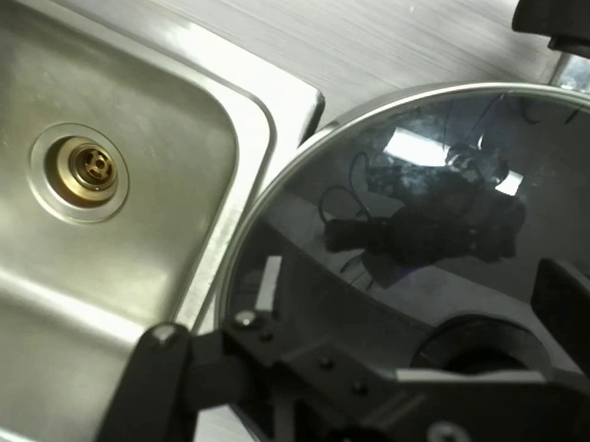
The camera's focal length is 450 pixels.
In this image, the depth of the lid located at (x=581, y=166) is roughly seven inches.
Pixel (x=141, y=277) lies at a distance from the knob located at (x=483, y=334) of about eighteen inches.
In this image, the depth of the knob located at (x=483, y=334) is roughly seven inches.
